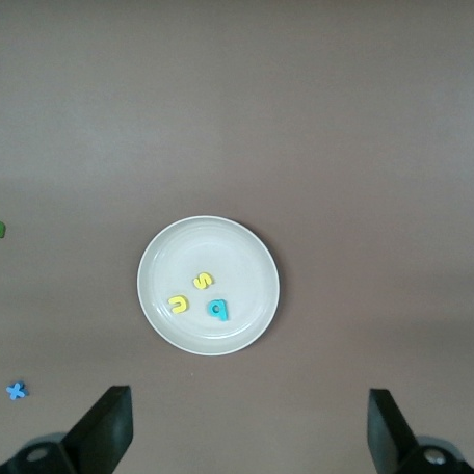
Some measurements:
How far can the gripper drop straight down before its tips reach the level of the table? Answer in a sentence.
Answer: I'd estimate 40.6 cm.
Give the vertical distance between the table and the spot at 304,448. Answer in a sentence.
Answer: It's 0.0 cm up.
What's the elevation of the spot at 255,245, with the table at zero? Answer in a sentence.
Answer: It's 1.6 cm up.
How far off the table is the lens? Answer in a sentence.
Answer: The camera is at 55.9 cm.
